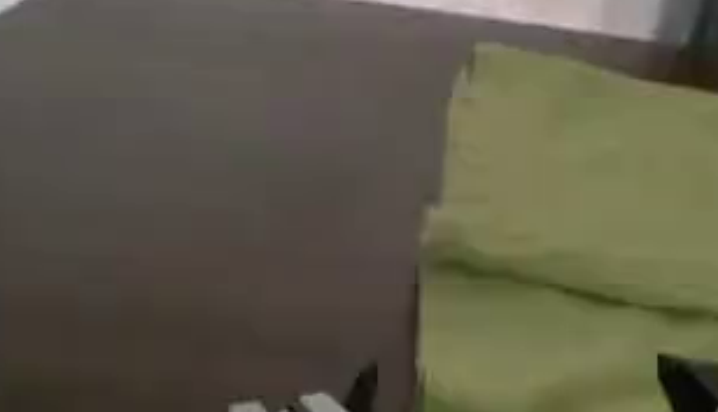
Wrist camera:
pixel x=243, y=187 farther than pixel x=660, y=282 by:
7 cm.
pixel x=385, y=136 depth (from camera):
43 cm.
pixel x=157, y=166 z distance from camera:
39 cm.
pixel x=649, y=250 to pixel x=425, y=280 dist:
11 cm.
pixel x=266, y=215 z distance from camera:
36 cm.
pixel x=649, y=250 depth estimate:
34 cm.
pixel x=425, y=280 camera distance:
32 cm.
distance pixel x=266, y=215 to pixel x=243, y=187:
3 cm.
